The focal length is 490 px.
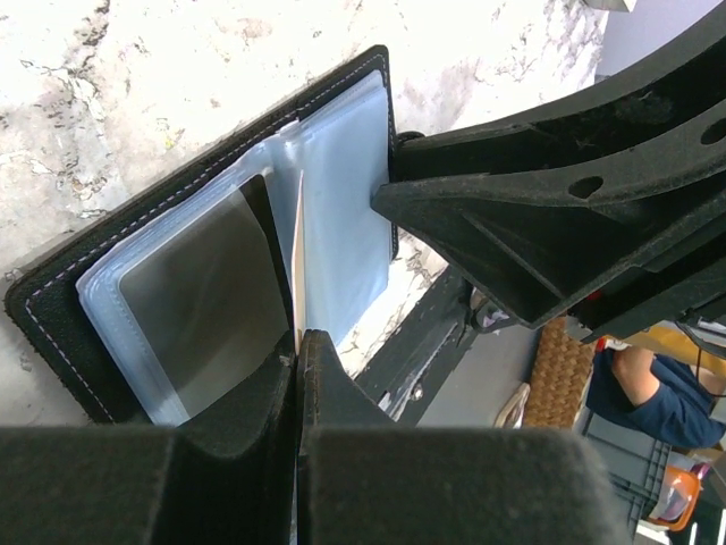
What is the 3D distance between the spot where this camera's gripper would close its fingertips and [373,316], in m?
0.12

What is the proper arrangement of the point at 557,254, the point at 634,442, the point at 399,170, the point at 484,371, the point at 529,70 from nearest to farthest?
the point at 557,254, the point at 399,170, the point at 529,70, the point at 484,371, the point at 634,442

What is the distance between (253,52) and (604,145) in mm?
124

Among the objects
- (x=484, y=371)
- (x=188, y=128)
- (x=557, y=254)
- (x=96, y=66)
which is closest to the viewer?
(x=96, y=66)

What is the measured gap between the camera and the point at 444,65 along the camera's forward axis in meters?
0.24

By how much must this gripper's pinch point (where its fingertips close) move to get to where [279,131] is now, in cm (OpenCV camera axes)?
(-0.8, -6.4, 0.4)

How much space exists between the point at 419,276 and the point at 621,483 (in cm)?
244.3

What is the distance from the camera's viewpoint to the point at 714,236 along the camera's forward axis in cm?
14.0

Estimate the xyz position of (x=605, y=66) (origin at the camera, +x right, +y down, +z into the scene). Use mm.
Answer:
(289, -247, 611)

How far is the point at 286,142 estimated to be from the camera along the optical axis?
14.9 centimetres

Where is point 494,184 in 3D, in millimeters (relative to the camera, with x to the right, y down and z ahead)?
(44, -30, 170)

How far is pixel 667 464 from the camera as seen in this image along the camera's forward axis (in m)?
2.37

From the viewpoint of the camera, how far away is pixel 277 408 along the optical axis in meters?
0.09

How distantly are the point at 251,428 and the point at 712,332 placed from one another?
7.69 inches

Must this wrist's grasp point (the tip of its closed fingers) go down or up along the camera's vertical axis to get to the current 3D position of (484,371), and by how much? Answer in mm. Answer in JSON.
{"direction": "down", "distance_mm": 90}

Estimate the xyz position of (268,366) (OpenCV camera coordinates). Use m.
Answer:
(-0.021, 0.021, 0.109)

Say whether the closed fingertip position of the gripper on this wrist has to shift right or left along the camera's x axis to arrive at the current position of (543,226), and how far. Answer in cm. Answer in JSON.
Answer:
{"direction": "right", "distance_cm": 8.0}

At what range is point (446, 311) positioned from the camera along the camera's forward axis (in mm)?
369

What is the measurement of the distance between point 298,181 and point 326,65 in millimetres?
45

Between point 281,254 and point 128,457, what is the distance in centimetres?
13.2

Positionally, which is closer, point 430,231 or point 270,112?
point 270,112

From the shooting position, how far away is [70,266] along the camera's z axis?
4.08 inches

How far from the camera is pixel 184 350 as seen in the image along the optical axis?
13.5cm

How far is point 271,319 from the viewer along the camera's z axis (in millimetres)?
168

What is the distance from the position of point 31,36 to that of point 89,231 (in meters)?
0.04

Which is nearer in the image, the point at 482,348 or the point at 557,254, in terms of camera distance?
the point at 557,254

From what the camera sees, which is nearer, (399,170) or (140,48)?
(140,48)
